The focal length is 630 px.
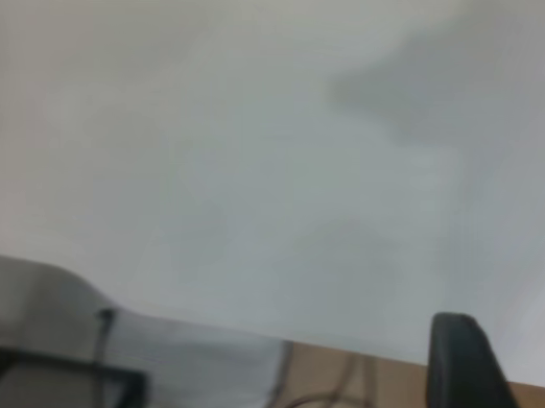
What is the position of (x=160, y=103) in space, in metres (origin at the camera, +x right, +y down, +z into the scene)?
(-0.062, -0.056, 0.356)

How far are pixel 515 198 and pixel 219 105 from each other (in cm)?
17.4

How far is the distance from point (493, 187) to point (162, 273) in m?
0.20

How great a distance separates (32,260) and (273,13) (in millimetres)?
211

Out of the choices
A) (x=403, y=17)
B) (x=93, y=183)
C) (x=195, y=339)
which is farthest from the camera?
(x=195, y=339)

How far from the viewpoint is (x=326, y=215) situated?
371mm

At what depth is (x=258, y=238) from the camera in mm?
380

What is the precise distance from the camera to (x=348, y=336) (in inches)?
15.70

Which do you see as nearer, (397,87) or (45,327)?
(397,87)

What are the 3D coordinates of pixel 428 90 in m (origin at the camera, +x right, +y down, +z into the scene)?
(0.083, -0.061, 0.338)

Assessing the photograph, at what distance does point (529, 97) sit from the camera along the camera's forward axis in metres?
0.34

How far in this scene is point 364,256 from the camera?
0.38 metres

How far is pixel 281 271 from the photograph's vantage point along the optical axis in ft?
1.27

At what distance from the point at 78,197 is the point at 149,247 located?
0.167ft

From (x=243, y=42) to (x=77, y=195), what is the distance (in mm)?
136

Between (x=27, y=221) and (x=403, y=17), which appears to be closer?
(x=403, y=17)

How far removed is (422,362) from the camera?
1.315ft

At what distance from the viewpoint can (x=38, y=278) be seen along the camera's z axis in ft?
2.47

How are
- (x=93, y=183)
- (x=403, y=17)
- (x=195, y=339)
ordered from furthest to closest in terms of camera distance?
(x=195, y=339) → (x=93, y=183) → (x=403, y=17)

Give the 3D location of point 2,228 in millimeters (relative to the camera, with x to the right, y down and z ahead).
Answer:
(-164, 15, 394)

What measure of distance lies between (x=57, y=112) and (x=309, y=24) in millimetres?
150

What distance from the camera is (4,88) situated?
36.2 centimetres

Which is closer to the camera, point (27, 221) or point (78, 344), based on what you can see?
point (27, 221)
